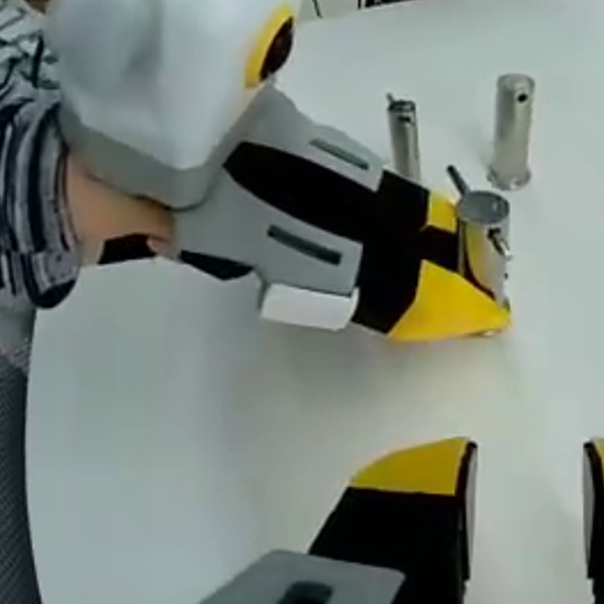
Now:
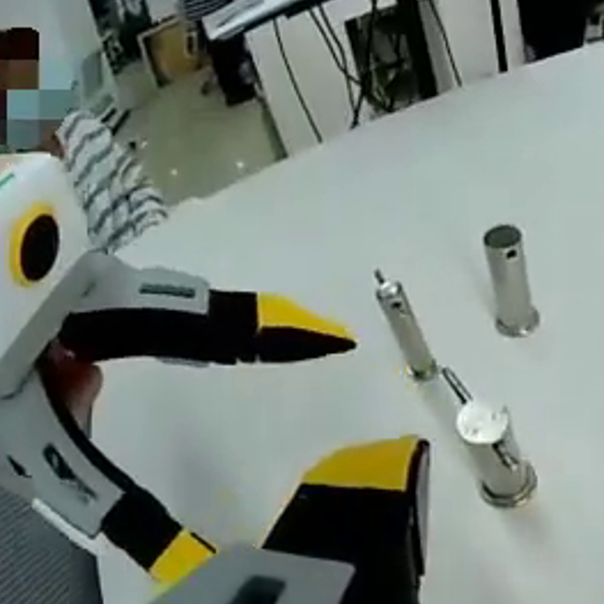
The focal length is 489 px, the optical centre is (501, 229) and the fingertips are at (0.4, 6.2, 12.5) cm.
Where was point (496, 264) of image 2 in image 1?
[502, 115]
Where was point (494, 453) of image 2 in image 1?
[487, 236]
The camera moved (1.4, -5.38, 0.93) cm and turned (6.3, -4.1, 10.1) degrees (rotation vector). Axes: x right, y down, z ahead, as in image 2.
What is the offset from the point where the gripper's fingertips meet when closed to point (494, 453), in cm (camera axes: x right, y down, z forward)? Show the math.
Same point in image 1: (487, 236)
Lens distortion: too large to triangulate
Depth ≈ 16.0 cm
Right of the camera ≈ -0.2 cm
Down from the camera ≈ 7.9 cm
From the fingertips = (right, down, depth) - fingertips = (-0.2, 7.9, 16.0) - (0.4, 6.2, 12.5) = (-0.6, 1.7, 3.5) cm
Would closing now pinch that exact spot? no
